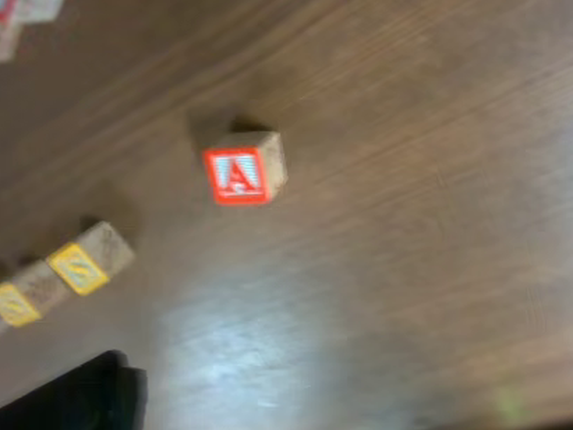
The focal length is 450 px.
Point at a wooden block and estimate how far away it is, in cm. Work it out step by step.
Position in the image: (246, 159)
Opposite edges: (210, 174), (283, 163)
Size in pixels = √((283 − 210)² + (174 − 163)²) = 74 px
Physical size ≈ 4.0 cm
Depth = focal length × physical size / size in pixels = 450 × 4.0 / 74 = 24.3 cm
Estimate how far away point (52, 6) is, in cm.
24.1
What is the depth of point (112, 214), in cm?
30.2
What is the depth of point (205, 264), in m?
0.306
